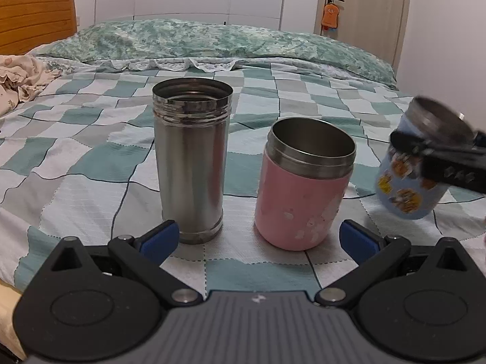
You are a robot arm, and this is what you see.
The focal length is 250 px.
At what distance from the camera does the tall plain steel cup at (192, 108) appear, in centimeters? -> Roughly 16.9 cm.
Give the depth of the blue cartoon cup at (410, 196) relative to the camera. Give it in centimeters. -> The blue cartoon cup at (410, 196) sits about 21.4 cm away.
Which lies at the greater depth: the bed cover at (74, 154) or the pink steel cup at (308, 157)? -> The bed cover, it's more distant.
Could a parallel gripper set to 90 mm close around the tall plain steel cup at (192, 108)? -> Yep.
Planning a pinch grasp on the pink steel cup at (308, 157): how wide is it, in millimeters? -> Approximately 74 mm.
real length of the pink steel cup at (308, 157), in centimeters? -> 13.0 cm.
